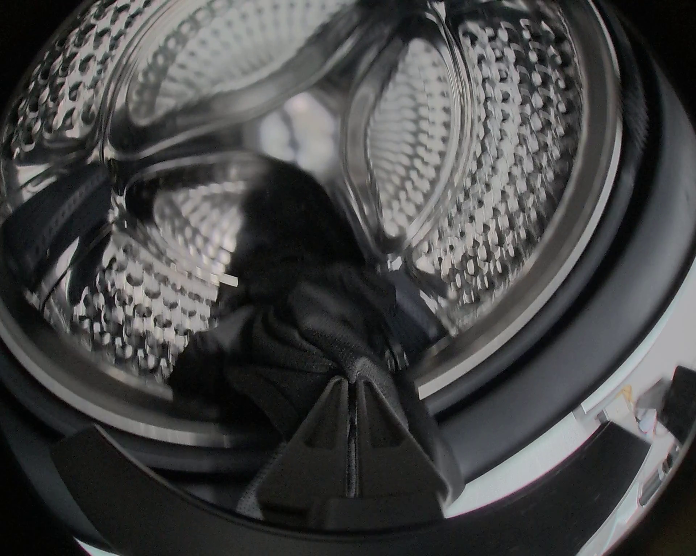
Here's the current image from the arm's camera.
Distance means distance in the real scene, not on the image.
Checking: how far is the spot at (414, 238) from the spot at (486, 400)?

265mm

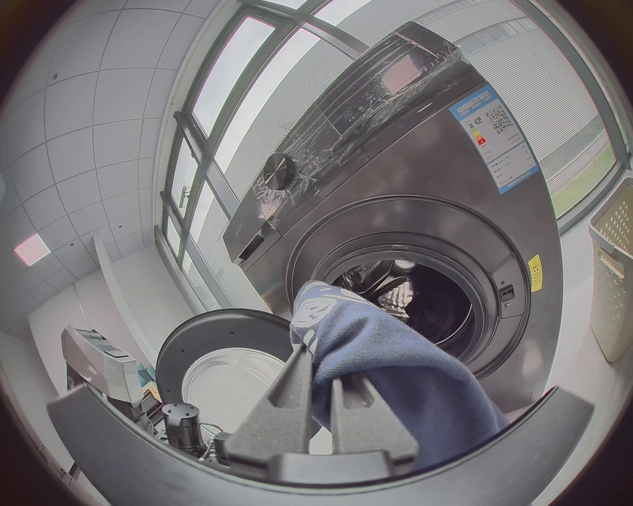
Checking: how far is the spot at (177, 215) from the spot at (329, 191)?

3144mm

